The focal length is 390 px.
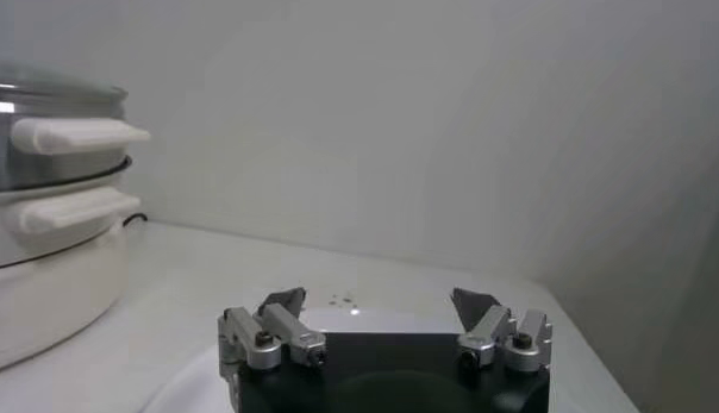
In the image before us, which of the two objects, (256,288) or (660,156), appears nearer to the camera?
(256,288)

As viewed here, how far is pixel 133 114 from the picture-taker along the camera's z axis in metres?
0.63

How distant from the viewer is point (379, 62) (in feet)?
1.82

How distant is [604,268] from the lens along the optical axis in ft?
1.93

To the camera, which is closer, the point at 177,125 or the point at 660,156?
the point at 660,156

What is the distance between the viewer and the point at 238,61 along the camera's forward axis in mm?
585

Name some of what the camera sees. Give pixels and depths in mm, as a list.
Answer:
- steel basket [36,143]: 269 mm

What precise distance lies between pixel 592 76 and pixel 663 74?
0.09 meters

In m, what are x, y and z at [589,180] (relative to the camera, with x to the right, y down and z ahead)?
(0.333, -0.038, 0.558)

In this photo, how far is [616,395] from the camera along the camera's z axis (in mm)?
365

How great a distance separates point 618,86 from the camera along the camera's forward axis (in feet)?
1.71

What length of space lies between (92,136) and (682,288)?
769mm

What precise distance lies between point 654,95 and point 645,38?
7.6 cm

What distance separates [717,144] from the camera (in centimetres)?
52.6

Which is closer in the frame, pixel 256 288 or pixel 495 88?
pixel 256 288

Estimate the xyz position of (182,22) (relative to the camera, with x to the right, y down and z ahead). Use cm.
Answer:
(-26.8, -27.9, 58.5)

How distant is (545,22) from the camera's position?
0.52m

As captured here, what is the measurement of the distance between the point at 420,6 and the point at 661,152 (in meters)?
0.39
